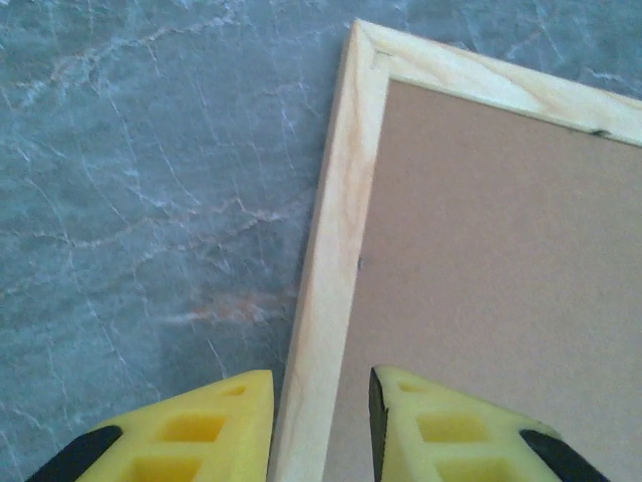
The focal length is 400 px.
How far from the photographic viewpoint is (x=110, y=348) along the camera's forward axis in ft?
0.411

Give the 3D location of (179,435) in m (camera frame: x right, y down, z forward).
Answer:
(-0.025, 0.035, 0.072)

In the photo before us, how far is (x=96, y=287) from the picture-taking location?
0.125 metres

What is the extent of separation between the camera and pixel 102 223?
12.6 centimetres

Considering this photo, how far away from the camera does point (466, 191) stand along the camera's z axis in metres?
0.147

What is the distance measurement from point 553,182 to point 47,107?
181 mm

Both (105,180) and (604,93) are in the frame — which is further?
(604,93)

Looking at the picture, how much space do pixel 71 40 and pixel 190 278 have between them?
8.5 centimetres

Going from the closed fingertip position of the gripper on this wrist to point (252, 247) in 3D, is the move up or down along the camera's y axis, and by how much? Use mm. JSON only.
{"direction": "up", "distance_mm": 33}

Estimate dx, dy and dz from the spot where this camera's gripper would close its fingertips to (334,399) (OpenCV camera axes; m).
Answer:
(0.005, 0.017, 0.037)

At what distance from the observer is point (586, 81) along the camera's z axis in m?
0.161

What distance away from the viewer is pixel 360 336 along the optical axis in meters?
0.138

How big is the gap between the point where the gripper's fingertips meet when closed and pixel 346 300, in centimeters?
4.2

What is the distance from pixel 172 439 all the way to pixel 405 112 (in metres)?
0.123

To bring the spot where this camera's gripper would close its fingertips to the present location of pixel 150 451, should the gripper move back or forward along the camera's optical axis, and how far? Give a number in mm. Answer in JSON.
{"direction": "back", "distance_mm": 35}

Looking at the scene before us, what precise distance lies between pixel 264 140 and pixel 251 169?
0.011 metres

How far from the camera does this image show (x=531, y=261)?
5.98 inches

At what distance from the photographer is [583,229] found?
0.513 feet

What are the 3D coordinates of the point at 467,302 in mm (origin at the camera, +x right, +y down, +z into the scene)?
(56, 23, 146)

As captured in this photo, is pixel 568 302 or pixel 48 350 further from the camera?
pixel 568 302

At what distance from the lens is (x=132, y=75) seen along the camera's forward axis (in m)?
0.128

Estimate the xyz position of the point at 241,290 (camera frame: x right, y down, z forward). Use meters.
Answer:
(-0.025, 0.016, 0.133)

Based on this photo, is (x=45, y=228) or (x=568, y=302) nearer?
(x=45, y=228)

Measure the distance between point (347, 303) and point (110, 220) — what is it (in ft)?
0.267
